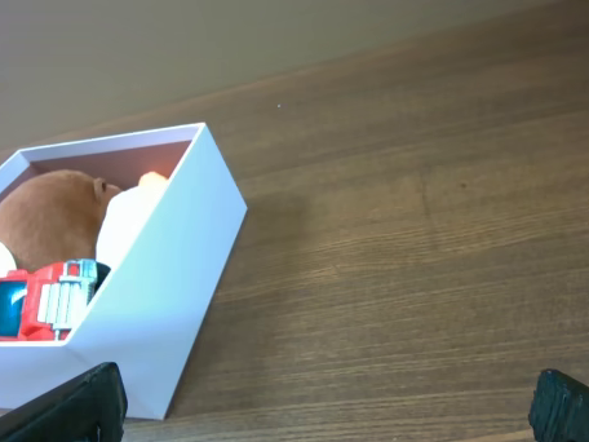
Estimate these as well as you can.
<question>Determine whether the red toy truck seen at (25, 305) is within 0.1 meters of the end-effector fingertips. Write 1 for yes and 0 for no.</question>
<answer>0</answer>
<question>Give the along-axis distance from the fingertip plane to the brown plush seen at (48, 215).</question>
<answer>Approximately 0.211 meters.</answer>
<question>Is the brown plush seen at (48, 215) left or right of the gripper, and by how much?</question>
<answer>Left 0.214 meters.</answer>
